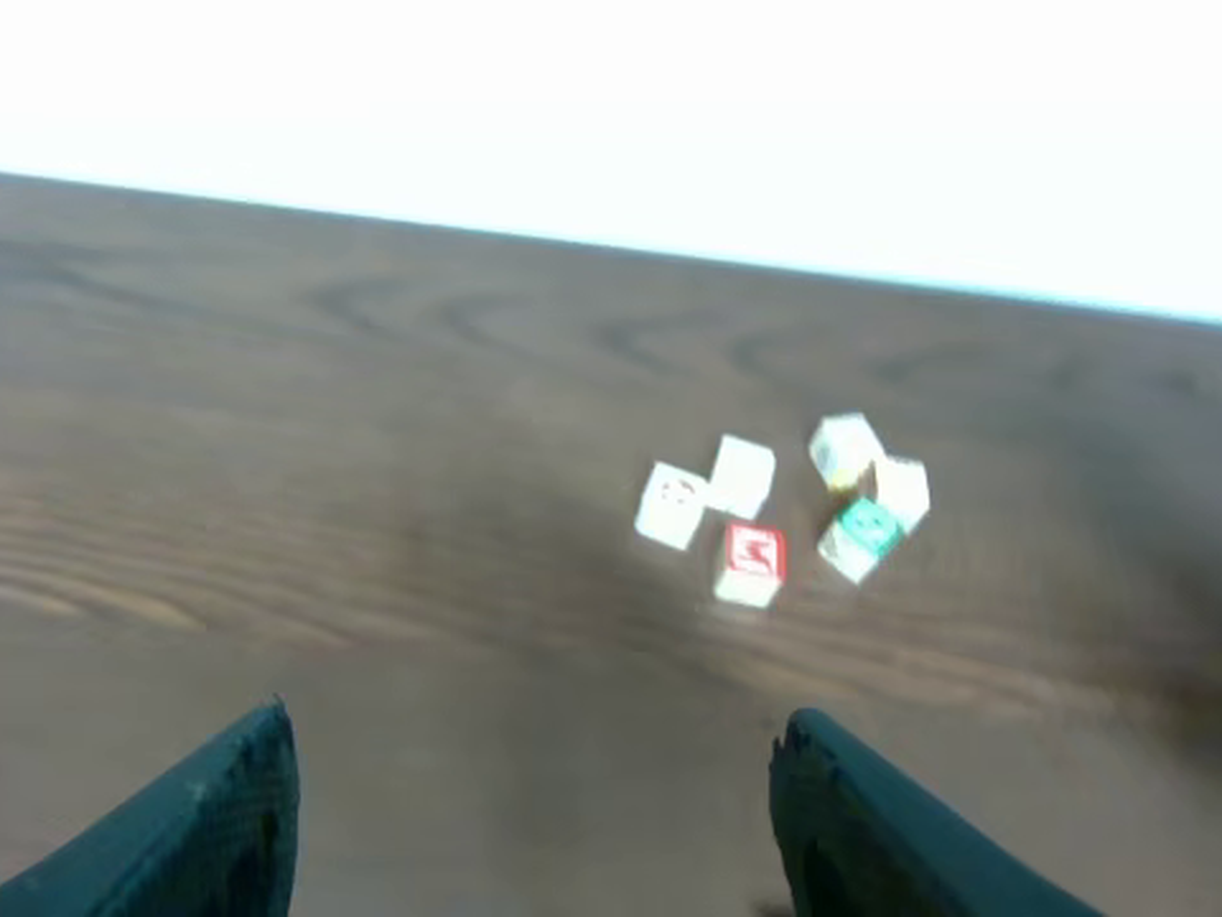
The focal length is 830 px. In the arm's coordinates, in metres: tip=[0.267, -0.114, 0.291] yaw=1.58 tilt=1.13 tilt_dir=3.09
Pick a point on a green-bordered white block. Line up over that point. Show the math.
Green-bordered white block: at (864, 536)
Going straight down, the gripper lands: below the image
Gap right in the image ≈ 0.214 m
Gap up in the image ≈ 0.219 m
Image right, in the arm's axes = (cos(yaw), sin(yaw)) = (cos(1.58), sin(1.58)) = (-0.009, 1.000)
Image up, in the arm's axes = (-sin(yaw), cos(yaw)) = (-1.000, -0.009)
Move = gap right × image right + gap up × image up = 0.214 × (-0.009, 1.000) + 0.219 × (-1.000, -0.009) = (-0.221, 0.212) m
New position = tip + move = (0.267, -0.114) + (-0.221, 0.212) = (0.046, 0.098) m
Length of the move = √((-0.221)² + 0.212²) = 0.306 m
Lined up before moving (within 0.02 m)? 0.306 ≥ 0.02, so no
